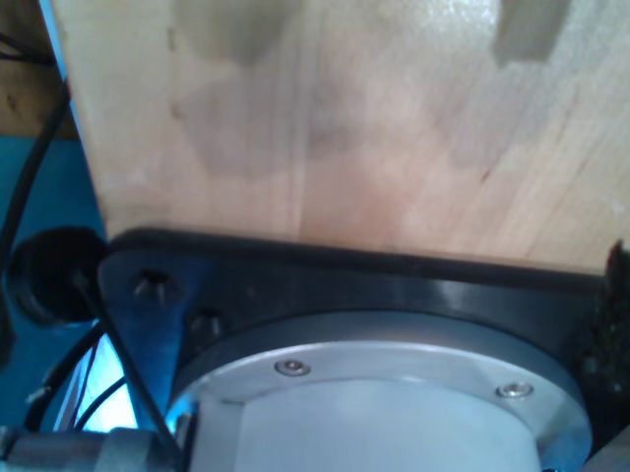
depth from camera for the pale wooden board near (x=325, y=127)
Approximately 11 centimeters

From the camera's point of view, is pixel (x=577, y=367) or pixel (x=601, y=445) farther away?
Pixel (x=601, y=445)

Camera distance of pixel (x=524, y=383)?
Approximately 14 centimeters

How far does pixel (x=575, y=211) sit from pixel (x=524, y=383)?
Approximately 5 centimeters

Please tell me the depth of pixel (x=141, y=409) as seen from the camera.
Approximately 18 centimeters

Find the depth of pixel (x=253, y=306).
Approximately 14 centimeters

What's the camera's distance to pixel (x=575, y=211)?
Approximately 12 centimeters

What's the distance to pixel (x=346, y=242) from the camera position?
Approximately 13 centimeters

